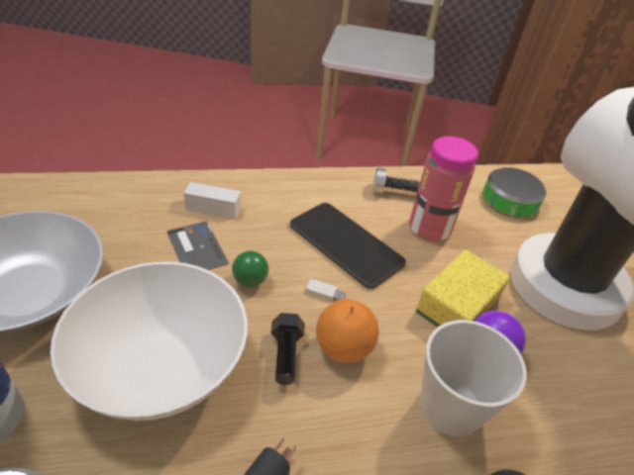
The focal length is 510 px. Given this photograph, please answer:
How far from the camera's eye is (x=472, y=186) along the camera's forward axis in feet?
2.59

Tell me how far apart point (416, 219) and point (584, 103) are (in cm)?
160.7

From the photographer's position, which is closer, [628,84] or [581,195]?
[581,195]

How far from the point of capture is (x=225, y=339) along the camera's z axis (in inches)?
20.30

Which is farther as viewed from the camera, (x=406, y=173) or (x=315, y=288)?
(x=406, y=173)

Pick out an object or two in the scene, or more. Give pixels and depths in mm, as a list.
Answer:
- bowl [149, 340]: 528 mm
- phone [348, 244]: 655 mm
- sponge [462, 291]: 569 mm
- plug [271, 461]: 415 mm

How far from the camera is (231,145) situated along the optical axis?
2.31 metres

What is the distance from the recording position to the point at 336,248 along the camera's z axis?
64.8 cm

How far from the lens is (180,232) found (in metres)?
0.66

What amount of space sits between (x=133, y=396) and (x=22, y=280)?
20.8cm

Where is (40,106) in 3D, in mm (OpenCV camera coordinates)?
(-1307, -620, 2406)

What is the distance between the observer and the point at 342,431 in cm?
47.9

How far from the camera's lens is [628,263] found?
689mm

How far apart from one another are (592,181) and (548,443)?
26.4 centimetres

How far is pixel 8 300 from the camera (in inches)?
21.65

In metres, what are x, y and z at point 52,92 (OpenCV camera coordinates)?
(-1.304, -0.714, 2.508)

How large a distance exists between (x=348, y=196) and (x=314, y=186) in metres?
0.05

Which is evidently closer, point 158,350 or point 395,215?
point 158,350
